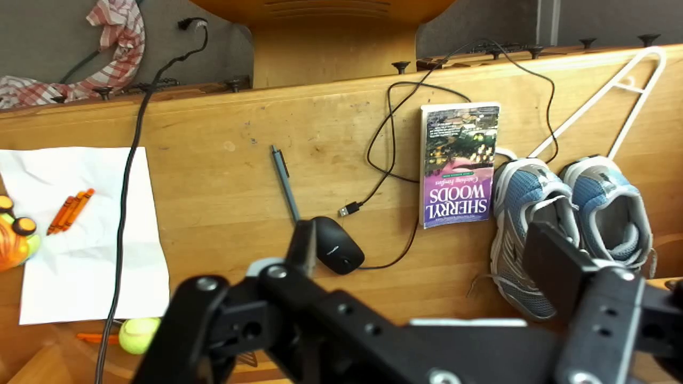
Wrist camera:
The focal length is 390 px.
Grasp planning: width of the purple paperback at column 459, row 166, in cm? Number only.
10.2

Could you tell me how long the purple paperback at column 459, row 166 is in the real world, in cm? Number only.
17.0

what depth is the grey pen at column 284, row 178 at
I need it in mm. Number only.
562

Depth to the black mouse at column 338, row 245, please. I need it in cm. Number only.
58.3

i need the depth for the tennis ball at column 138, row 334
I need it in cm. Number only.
59.8

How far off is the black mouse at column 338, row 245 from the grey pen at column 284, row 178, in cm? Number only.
12.6

